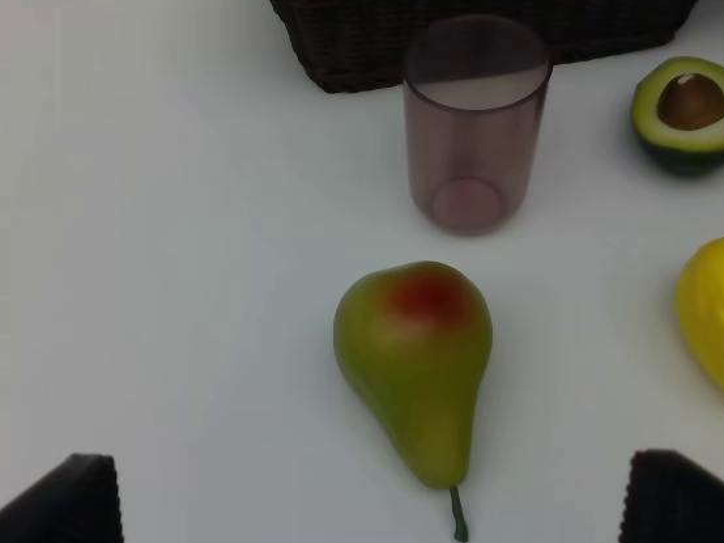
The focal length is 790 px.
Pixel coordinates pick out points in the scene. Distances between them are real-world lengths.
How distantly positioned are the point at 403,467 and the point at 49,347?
0.619 ft

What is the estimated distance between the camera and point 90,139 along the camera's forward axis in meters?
0.488

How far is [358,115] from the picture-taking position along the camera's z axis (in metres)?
0.498

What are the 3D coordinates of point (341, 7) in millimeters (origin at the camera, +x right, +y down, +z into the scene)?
(-11, -145, 440)

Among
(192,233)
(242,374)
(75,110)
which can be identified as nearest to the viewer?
(242,374)

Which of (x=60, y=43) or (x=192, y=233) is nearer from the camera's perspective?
(x=192, y=233)

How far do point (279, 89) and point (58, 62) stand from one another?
0.494 feet

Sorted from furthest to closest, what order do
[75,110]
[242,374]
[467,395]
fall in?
1. [75,110]
2. [242,374]
3. [467,395]

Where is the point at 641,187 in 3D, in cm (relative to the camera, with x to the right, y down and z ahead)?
(15.7, -4.7, 45.3)

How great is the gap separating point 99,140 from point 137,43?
9.2 cm

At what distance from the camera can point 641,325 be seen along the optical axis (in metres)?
0.399

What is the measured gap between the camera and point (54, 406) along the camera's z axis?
38.2 centimetres

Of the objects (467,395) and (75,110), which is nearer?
(467,395)

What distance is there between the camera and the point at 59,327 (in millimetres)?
408

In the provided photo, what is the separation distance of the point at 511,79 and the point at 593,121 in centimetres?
12.3

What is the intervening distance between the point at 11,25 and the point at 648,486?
0.560 m

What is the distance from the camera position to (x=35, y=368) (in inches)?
15.51

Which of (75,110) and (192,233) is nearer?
(192,233)

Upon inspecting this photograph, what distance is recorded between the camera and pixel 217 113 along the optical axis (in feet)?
1.645

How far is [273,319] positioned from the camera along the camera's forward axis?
409 millimetres

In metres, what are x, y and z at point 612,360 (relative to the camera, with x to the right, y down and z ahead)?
(0.121, 0.043, 0.387)

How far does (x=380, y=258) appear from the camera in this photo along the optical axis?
0.431m

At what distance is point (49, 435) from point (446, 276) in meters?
0.200
